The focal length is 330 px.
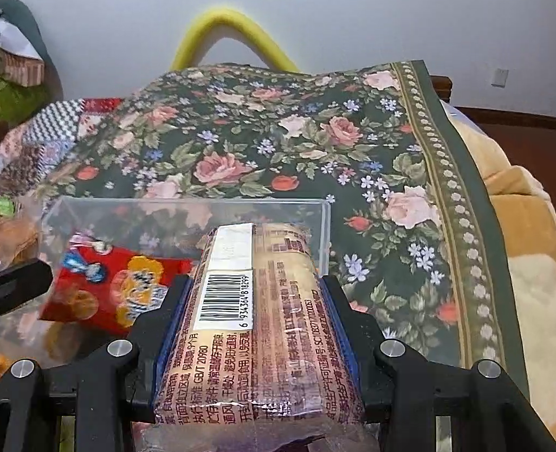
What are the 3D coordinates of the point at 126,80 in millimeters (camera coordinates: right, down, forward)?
(-701, -675, 1344)

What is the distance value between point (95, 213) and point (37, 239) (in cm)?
15.7

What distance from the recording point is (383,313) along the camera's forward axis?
0.24 metres

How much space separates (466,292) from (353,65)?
127.6 centimetres

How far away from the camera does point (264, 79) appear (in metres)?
0.63

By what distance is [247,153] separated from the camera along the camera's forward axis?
0.40 m

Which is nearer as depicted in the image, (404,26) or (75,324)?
(75,324)

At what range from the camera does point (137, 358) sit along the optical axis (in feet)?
0.24

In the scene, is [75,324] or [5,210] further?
[75,324]

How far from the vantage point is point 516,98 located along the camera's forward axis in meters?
1.28

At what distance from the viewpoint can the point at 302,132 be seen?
1.376ft

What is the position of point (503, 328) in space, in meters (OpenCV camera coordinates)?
(0.176, 0.082, 0.209)

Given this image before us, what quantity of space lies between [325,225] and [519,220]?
0.696ft

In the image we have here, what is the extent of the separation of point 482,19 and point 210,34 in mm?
1172

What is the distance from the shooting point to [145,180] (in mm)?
370

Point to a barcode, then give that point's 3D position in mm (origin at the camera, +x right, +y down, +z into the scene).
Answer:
(220, 301), at (-16, 21, 90)

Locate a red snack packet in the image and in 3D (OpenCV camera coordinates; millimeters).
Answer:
(115, 284), at (-124, 47, 235)

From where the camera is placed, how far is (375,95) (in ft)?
1.52

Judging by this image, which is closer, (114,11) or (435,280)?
(435,280)
